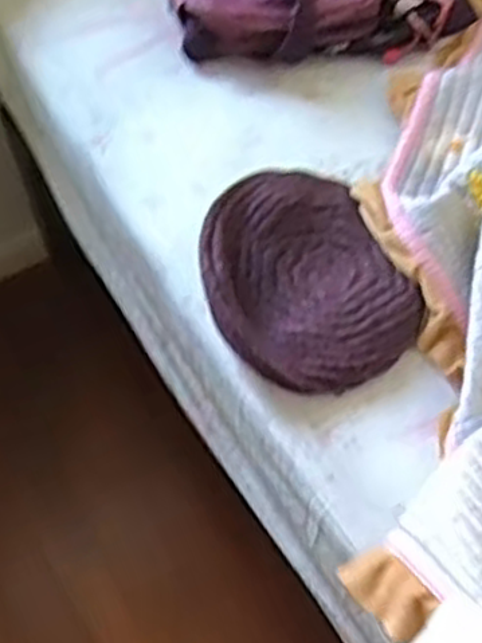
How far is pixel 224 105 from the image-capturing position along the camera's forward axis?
102.9 centimetres

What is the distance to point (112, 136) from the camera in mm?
1057

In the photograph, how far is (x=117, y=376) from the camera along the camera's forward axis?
157.5cm

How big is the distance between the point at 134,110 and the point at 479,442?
543 mm

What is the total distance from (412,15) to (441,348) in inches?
16.32

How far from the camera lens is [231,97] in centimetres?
103.0

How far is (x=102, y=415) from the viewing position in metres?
1.543

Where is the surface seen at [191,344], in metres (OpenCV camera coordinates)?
(-0.053, 0.026, 1.000)

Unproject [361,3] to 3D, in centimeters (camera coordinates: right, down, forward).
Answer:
(13.7, -35.2, 107.5)

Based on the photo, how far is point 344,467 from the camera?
2.758 ft

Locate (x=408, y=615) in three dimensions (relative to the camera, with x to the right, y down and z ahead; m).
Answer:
(0.123, 0.217, 0.656)

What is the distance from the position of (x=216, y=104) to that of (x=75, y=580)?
2.513 ft

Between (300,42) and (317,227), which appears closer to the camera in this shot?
(317,227)

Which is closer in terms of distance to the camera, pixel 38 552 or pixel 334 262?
pixel 334 262

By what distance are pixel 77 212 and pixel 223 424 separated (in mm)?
342

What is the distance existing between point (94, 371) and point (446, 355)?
0.856 metres

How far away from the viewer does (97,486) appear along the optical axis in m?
1.491

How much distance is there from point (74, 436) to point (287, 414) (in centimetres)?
74.6

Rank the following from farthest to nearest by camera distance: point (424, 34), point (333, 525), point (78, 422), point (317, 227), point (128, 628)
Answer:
point (78, 422)
point (128, 628)
point (424, 34)
point (317, 227)
point (333, 525)

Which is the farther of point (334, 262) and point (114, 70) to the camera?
point (114, 70)

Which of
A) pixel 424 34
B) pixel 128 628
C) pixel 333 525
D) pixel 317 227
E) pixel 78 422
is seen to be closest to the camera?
pixel 333 525

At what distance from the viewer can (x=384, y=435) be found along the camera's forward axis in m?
0.843

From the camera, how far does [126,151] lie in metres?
1.043
